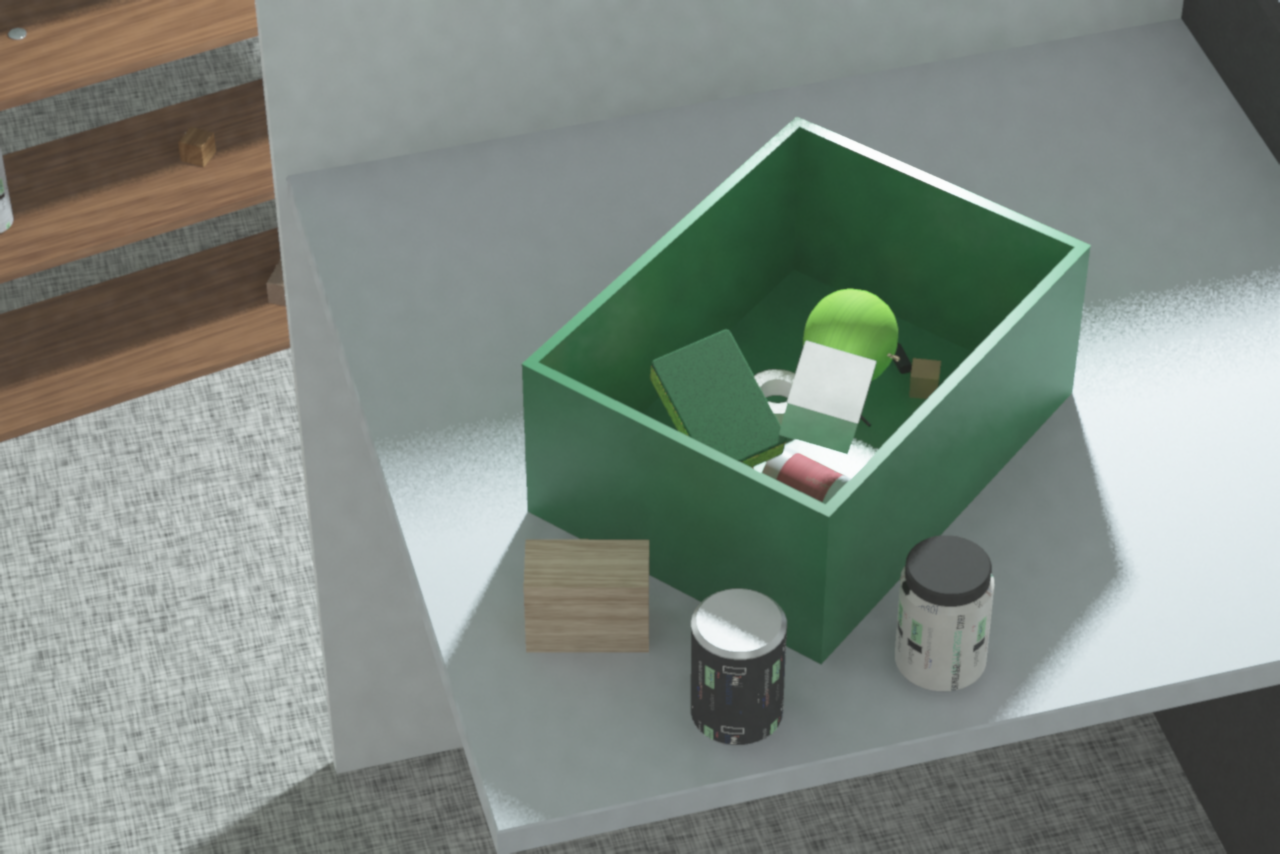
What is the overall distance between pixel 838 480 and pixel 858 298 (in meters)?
0.157

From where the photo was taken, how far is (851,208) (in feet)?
9.540

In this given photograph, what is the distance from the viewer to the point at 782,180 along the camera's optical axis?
9.528ft

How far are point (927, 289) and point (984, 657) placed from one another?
419mm

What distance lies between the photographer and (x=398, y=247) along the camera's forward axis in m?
3.031

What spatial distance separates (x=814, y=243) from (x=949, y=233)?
0.160 meters

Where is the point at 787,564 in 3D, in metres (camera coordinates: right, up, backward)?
(0.117, -0.109, -2.601)

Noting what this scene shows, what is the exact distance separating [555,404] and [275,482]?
56.42 inches

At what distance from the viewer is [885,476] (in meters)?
2.598

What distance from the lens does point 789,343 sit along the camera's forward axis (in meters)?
2.929

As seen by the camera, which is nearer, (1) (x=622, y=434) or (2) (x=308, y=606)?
(1) (x=622, y=434)

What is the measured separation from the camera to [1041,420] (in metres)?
2.848

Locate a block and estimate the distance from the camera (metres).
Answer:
(827,397), 2.639 metres

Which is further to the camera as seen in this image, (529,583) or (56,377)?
(56,377)

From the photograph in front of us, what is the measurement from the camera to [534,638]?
2.651m

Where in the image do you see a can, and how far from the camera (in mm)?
(737,667), 2520 mm

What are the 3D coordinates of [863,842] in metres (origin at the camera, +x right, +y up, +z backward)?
(0.248, -0.461, -3.629)

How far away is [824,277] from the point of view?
2.983 metres

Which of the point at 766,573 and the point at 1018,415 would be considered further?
the point at 1018,415
